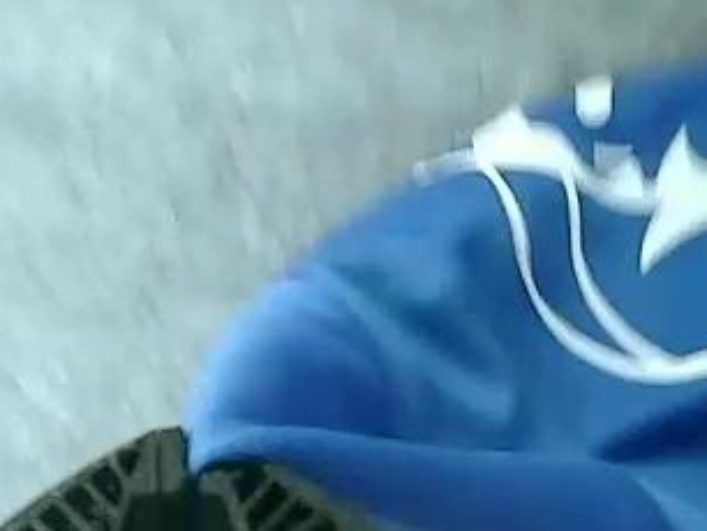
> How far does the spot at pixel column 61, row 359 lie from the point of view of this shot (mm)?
around 333 millimeters
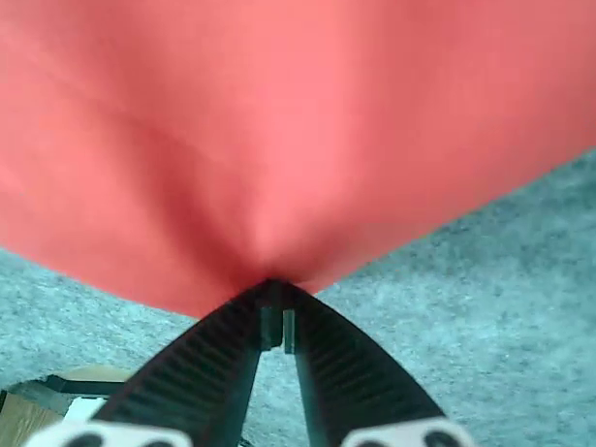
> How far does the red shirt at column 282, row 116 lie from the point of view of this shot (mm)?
around 102 millimeters
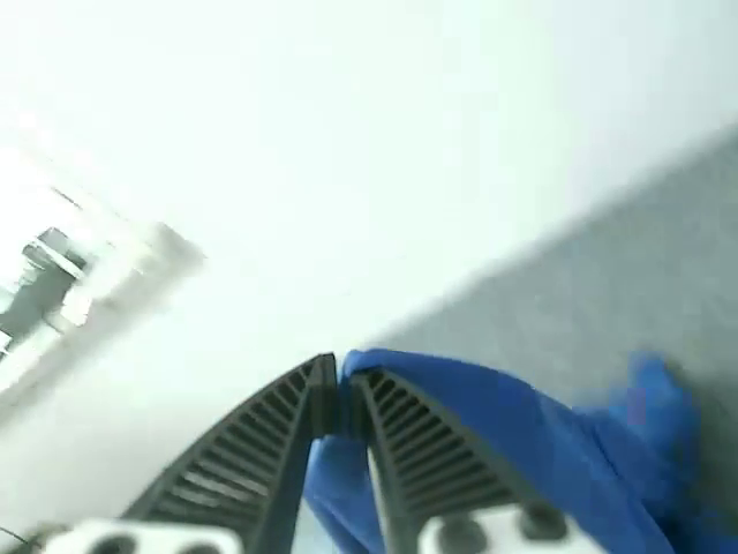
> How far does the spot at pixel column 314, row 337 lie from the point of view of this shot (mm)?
around 666 millimeters
